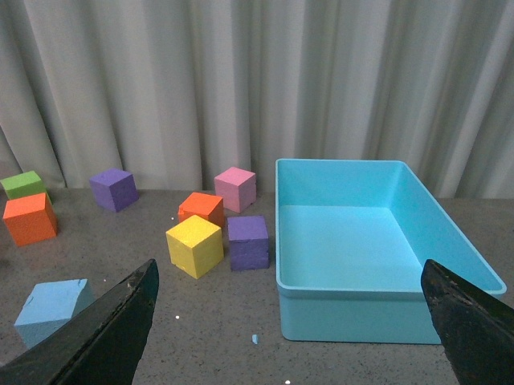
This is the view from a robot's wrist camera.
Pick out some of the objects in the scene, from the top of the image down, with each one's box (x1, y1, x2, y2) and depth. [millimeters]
gray curtain: [0, 0, 514, 198]; 605 mm
light blue bin: [276, 159, 506, 344]; 552 mm
pink cube: [214, 167, 256, 213]; 606 mm
purple cube: [90, 168, 139, 213]; 617 mm
green cube: [0, 171, 47, 199]; 603 mm
orange cube: [3, 192, 57, 246]; 530 mm
orange cube: [178, 192, 225, 228]; 534 mm
yellow cube: [166, 215, 224, 279]; 446 mm
purple cube: [227, 216, 270, 270]; 466 mm
light blue cube: [14, 279, 95, 349]; 357 mm

